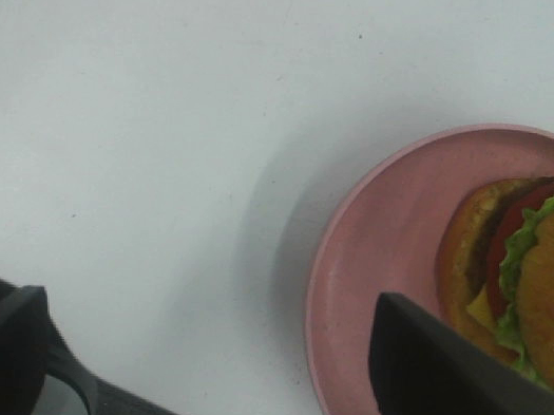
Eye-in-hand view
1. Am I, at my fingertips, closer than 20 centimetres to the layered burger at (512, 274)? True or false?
True.
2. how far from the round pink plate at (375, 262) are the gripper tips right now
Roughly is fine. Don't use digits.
Eighteen centimetres.
